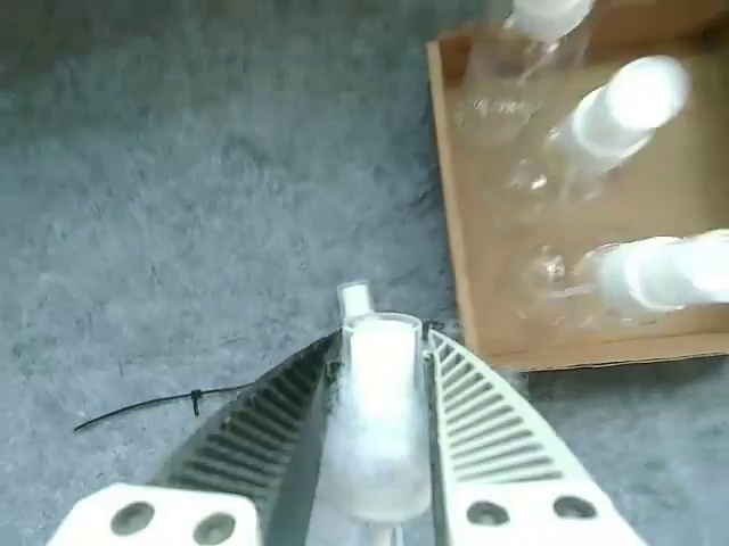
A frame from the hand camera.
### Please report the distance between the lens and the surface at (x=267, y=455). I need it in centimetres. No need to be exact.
9 cm.

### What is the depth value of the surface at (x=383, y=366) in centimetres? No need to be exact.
12 cm.

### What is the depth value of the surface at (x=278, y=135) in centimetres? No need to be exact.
28 cm.

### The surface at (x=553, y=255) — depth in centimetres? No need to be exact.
27 cm.

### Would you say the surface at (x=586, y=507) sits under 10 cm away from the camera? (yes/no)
Yes.

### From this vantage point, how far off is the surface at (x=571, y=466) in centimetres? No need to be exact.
8 cm.

